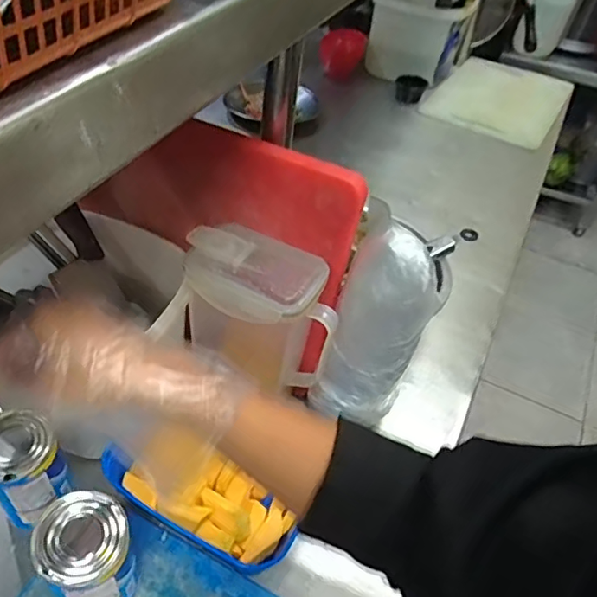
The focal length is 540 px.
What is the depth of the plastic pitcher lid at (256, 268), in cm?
51.3
